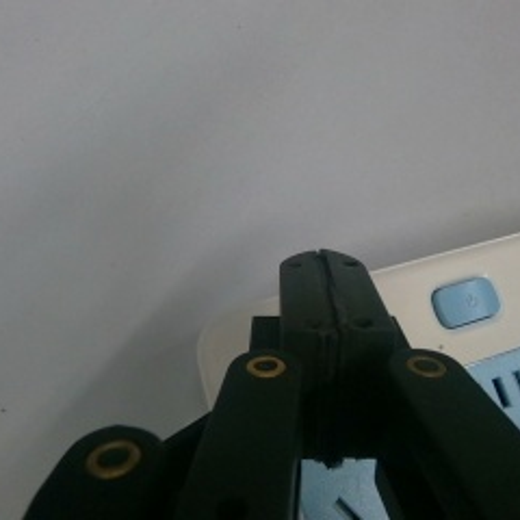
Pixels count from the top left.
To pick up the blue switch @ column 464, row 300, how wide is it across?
About 1.2 cm across.
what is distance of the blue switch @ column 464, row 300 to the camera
The depth is 13.3 cm.
